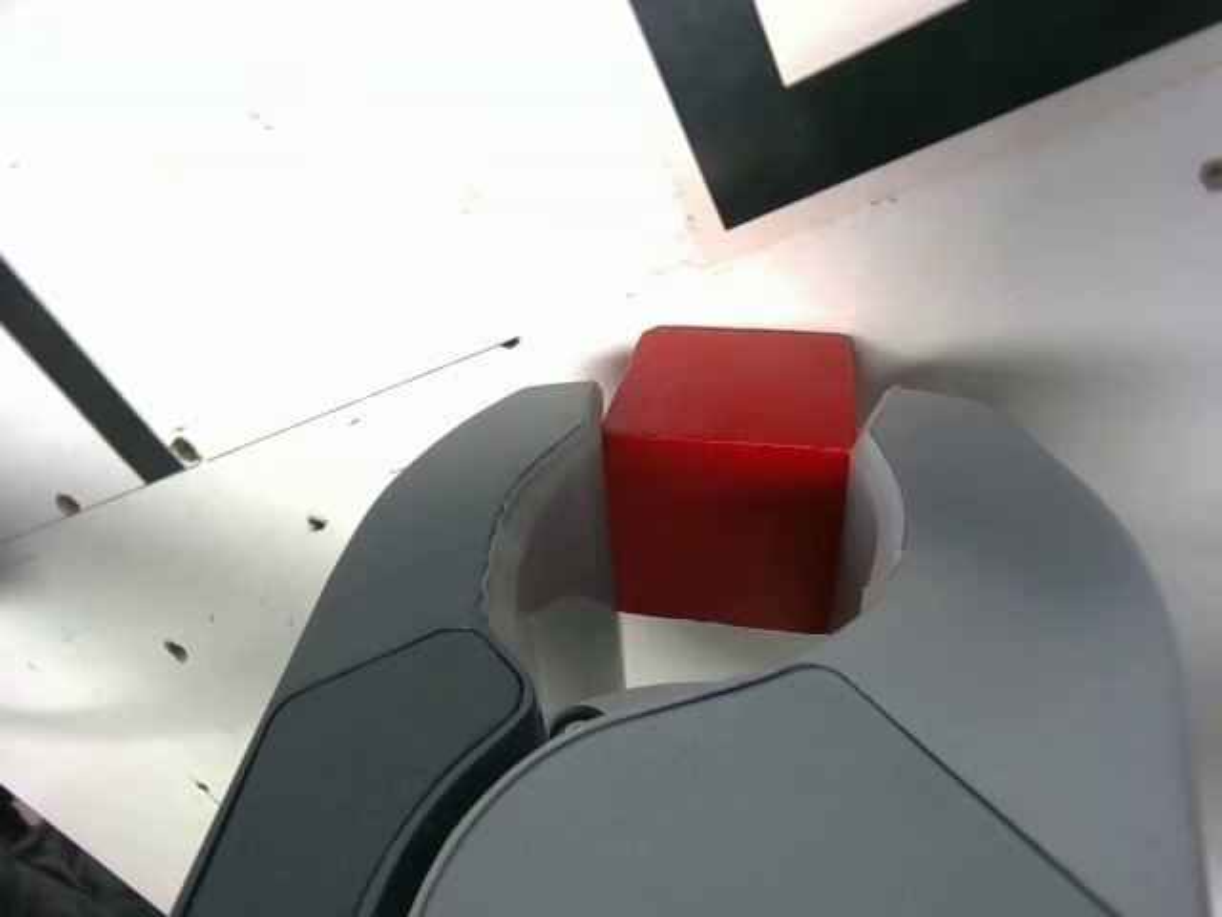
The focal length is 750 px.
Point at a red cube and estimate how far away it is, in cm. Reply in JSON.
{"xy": [732, 425], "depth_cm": 11.5}
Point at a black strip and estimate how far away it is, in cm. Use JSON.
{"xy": [774, 144], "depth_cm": 12.8}
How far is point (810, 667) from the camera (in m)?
0.063
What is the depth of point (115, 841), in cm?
40.5
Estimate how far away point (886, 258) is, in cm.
13.3
